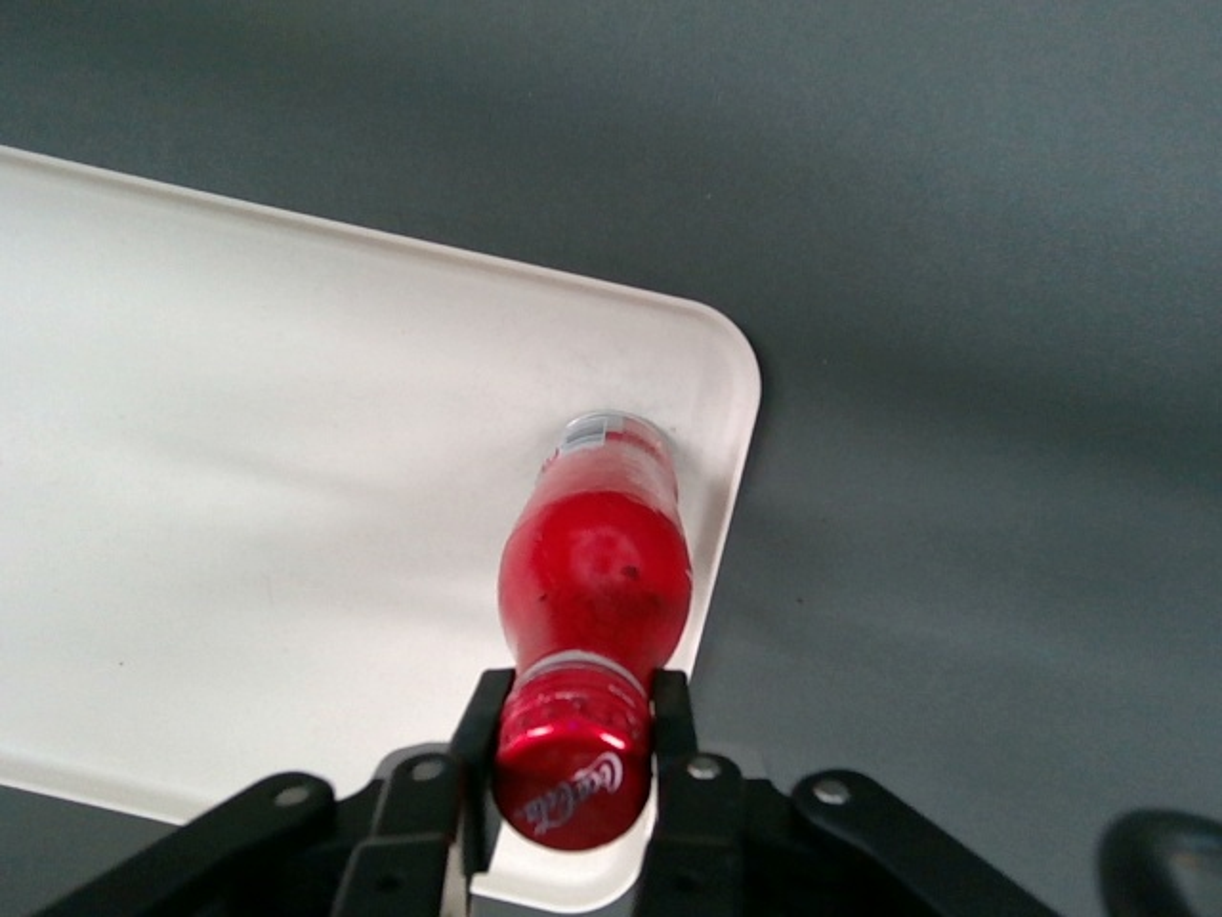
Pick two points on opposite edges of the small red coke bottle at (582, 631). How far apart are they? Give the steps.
True span ≈ 4.2 cm
Edges: (505, 630), (683, 634)
Apparent span = √((683 - 505)² + (634 - 630)²) = 178 px
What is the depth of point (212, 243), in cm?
29.5
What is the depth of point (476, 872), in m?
0.126
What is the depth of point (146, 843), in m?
0.332
